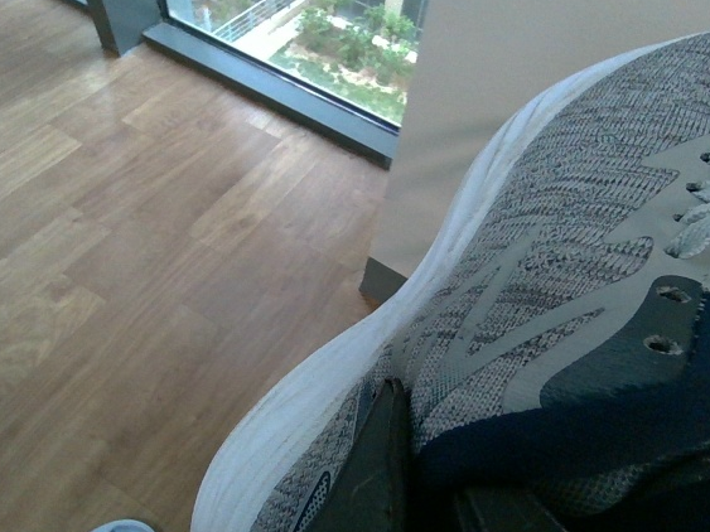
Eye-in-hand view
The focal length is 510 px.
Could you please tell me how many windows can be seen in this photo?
There is one window in view.
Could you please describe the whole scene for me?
A grey knitted shoe with a thick white sole fills the right side of the view, close to the camera. Behind it are a wood-look floor and a plain pale wall. At the top, a dark-framed window looks out on greenery and a railing.
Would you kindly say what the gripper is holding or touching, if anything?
A grey shoe with a white sole.
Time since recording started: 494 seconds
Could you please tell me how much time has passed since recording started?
It has been 494 seconds since recording started.
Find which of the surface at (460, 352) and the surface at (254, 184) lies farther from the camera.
The surface at (254, 184)
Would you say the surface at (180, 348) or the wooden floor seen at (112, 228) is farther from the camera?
The wooden floor seen at (112, 228)
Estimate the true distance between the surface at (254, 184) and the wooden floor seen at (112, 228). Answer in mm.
322 millimetres
